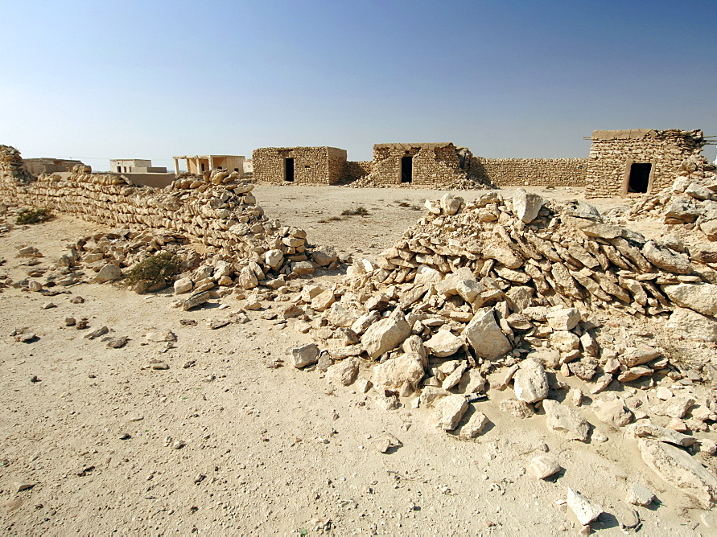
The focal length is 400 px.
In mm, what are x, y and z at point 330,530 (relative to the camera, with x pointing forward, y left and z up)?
(2164, 152, -1421)

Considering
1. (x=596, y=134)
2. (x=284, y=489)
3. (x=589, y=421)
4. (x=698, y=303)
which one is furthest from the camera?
(x=596, y=134)

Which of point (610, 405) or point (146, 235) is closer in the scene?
point (610, 405)

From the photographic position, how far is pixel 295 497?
237 cm

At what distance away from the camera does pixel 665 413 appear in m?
2.80

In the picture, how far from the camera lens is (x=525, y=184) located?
22537mm

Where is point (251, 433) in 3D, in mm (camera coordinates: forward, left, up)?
(2915, 780, -1205)

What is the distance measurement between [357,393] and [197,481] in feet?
4.46

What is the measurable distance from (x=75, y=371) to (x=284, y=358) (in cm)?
193

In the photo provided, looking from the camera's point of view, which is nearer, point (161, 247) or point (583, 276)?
point (583, 276)

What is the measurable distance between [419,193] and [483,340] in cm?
1656

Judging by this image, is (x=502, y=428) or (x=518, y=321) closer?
(x=502, y=428)

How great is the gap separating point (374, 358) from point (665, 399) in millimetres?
2230

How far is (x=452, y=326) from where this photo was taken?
149 inches

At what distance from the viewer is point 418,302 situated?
14.1 ft

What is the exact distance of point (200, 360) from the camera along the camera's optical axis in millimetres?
3963

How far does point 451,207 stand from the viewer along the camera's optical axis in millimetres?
4874

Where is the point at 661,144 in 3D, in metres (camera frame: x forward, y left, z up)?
(14.23, -10.80, 4.43)

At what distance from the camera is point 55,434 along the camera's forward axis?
9.51 feet

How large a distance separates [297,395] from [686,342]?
10.8ft

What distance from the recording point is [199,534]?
7.07 feet

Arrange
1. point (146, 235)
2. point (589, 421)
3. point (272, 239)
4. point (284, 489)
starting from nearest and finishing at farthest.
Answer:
point (284, 489) < point (589, 421) < point (272, 239) < point (146, 235)

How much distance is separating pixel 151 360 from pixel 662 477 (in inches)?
164
